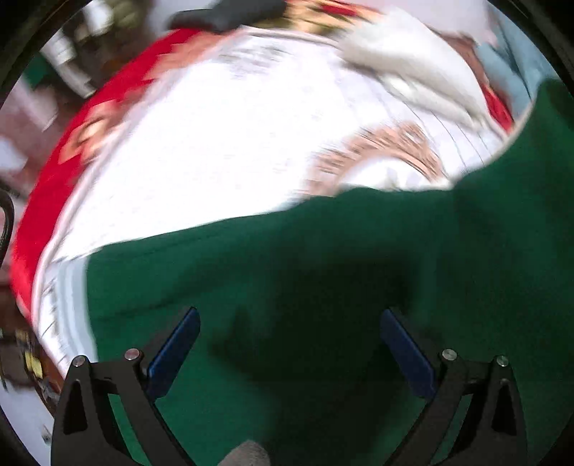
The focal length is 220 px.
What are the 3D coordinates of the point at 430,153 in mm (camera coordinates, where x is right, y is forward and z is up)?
(213, 254, 138)

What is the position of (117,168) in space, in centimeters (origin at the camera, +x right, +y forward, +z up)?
(-26.6, 24.4, 12.0)

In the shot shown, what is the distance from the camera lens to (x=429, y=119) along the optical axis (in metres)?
0.276

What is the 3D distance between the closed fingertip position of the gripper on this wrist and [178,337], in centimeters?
6.9

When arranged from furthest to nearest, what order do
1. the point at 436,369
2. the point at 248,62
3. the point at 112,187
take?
the point at 248,62 → the point at 112,187 → the point at 436,369

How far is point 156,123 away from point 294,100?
22.6 cm

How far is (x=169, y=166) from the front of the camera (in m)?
0.243

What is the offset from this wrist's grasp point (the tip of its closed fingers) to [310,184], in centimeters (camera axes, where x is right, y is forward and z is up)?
(2.4, 10.3, 10.3)

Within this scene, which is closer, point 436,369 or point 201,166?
point 436,369

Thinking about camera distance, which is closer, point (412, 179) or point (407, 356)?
point (407, 356)

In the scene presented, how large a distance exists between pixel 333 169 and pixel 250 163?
0.098m

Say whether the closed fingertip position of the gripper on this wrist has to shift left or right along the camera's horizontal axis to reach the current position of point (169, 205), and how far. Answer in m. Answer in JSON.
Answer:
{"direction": "left", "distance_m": 0.141}

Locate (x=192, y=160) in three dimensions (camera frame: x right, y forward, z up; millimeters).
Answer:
(-124, 245, 110)

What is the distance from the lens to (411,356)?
0.070 m

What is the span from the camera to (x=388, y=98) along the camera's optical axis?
0.288m

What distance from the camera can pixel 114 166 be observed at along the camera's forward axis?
0.246 m

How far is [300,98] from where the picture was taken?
28.1cm

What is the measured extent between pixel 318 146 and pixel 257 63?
250 millimetres

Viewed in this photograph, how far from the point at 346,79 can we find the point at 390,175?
223mm

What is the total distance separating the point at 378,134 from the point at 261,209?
0.657 feet

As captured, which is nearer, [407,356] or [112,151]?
[407,356]

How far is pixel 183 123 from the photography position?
0.264 m

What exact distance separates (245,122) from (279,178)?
11.3 cm

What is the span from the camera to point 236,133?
25.8 cm

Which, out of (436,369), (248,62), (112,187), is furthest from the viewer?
(248,62)

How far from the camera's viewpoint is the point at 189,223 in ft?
0.717

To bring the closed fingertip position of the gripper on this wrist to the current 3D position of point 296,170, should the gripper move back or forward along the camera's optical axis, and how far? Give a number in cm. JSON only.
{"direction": "forward", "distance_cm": 10.9}
